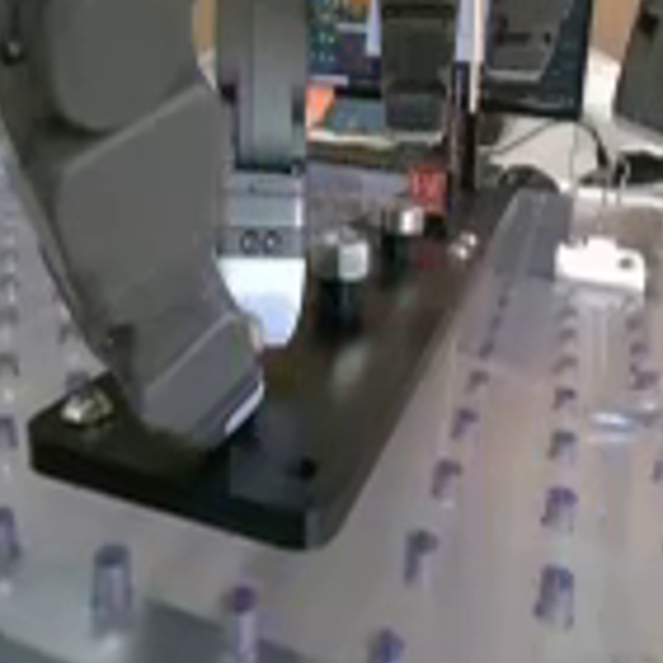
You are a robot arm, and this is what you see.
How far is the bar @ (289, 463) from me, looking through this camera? around 5.1 inches
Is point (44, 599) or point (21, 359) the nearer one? point (44, 599)
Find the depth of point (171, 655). around 3.9 inches
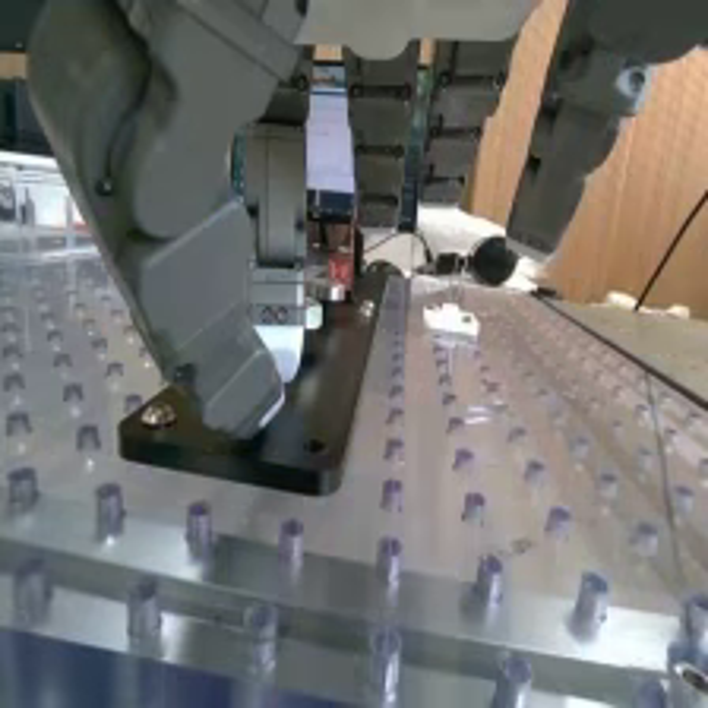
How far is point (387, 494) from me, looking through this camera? around 5.0 inches
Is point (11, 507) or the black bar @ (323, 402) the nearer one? point (11, 507)
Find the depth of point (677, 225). around 102.9 inches
